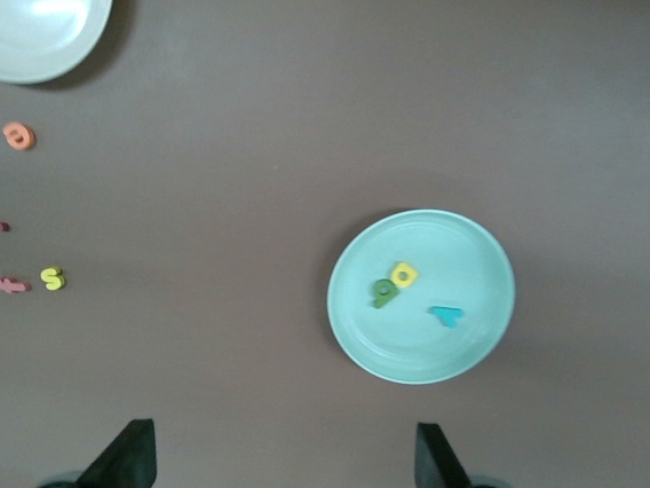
the blue plate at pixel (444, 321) lateral position vs fingertips (mm) ... 157 right
forward gap from the jaw tips along the gripper's axis to the blue plate (mm) ... 335
